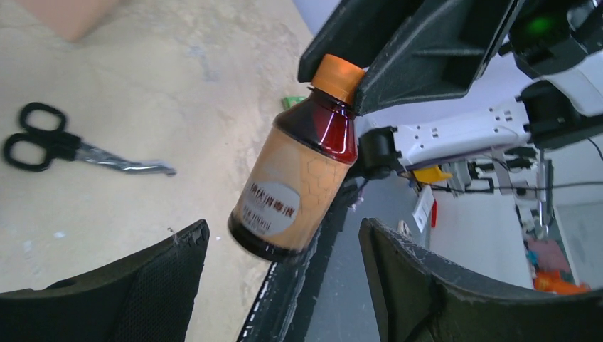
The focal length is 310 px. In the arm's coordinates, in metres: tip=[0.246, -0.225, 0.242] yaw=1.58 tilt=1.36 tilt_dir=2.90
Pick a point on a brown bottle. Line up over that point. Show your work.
Brown bottle: at (308, 154)
Spot straight below the gripper: (290, 225)
Offset right in the image ≈ -0.017 m (as if seen from straight overhead; perspective puts the point's pixel right of the landing spot)
Offset up in the image ≈ 0.023 m
Image right, in the arm's axes = (cos(yaw), sin(yaw)) = (cos(1.58), sin(1.58)) = (-0.009, 1.000)
Image up, in the arm's axes = (-sin(yaw), cos(yaw)) = (-1.000, -0.009)
Move = offset right · image right + offset up · image up = -0.017 · (-0.009, 1.000) + 0.023 · (-1.000, -0.009) = (-0.023, -0.017) m
Goal = tip + move = (0.246, -0.225) + (-0.023, -0.017) = (0.223, -0.242) m
Distance to move = √((-0.023)² + (-0.017)²) = 0.029 m
Lined up before moving (within 0.02 m)? 0.029 ≥ 0.02, so no
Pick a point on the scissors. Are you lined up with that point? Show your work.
Scissors: at (63, 145)
Spot straight below the gripper: (290, 225)
Offset right in the image ≈ -0.063 m
Offset up in the image ≈ 0.096 m
Image right, in the arm's axes = (cos(yaw), sin(yaw)) = (cos(1.58), sin(1.58)) = (-0.009, 1.000)
Image up, in the arm's axes = (-sin(yaw), cos(yaw)) = (-1.000, -0.009)
Move = offset right · image right + offset up · image up = -0.063 · (-0.009, 1.000) + 0.096 · (-1.000, -0.009) = (-0.095, -0.064) m
Goal = tip + move = (0.246, -0.225) + (-0.095, -0.064) = (0.151, -0.289) m
Distance to move = √((-0.095)² + (-0.064)²) = 0.115 m
Lined up (within 0.02 m)? 0.115 ≥ 0.02, so no
